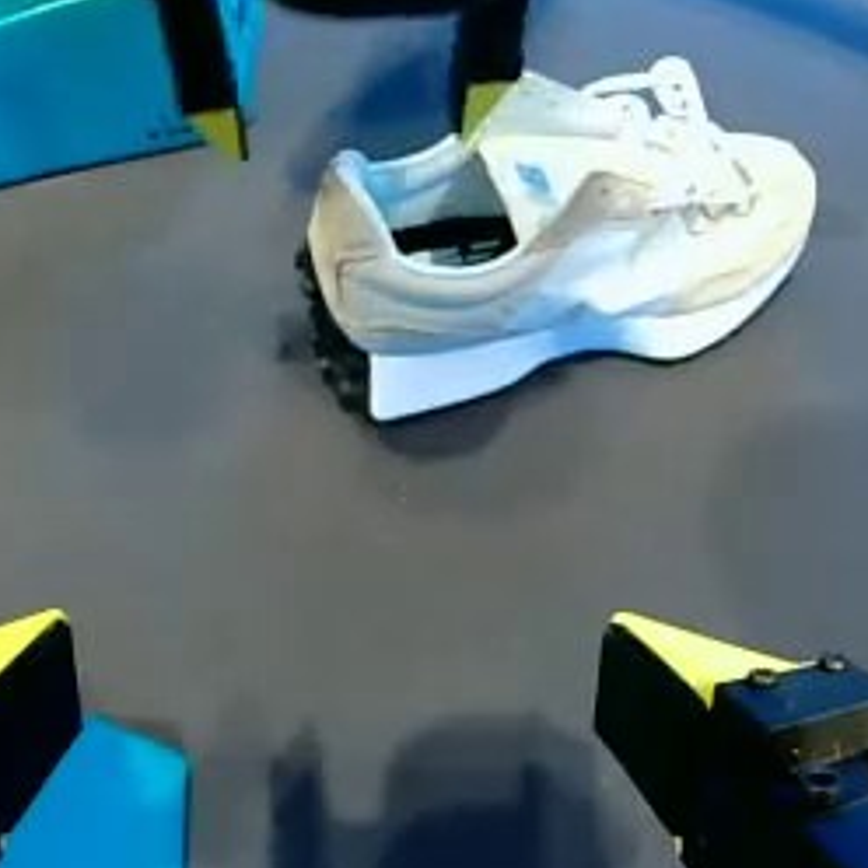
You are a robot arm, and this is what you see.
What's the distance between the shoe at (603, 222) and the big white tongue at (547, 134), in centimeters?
Just about 5.8 cm.
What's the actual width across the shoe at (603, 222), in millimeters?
It's about 135 mm across.
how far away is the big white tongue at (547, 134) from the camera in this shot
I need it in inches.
12.9 in, roughly.
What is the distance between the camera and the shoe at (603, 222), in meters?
0.295 m or so.
